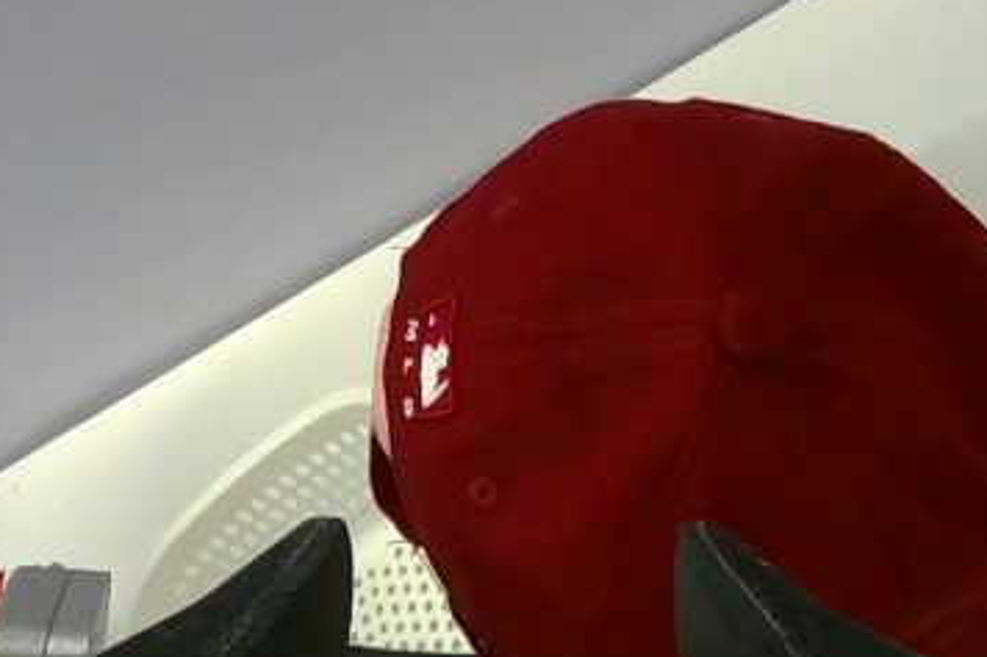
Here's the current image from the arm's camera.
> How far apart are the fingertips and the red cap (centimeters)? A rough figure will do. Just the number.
10
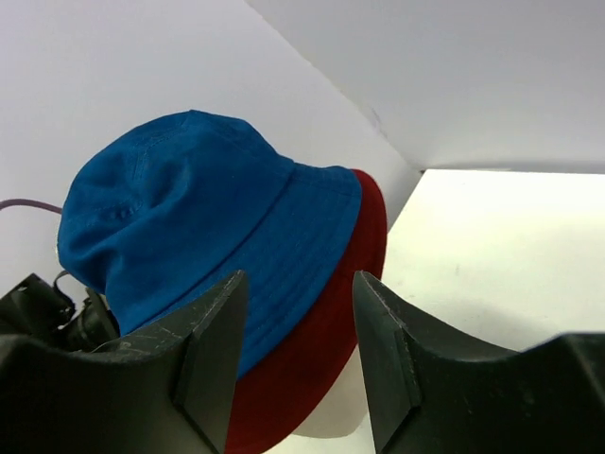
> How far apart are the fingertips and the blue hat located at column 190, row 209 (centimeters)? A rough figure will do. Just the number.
9
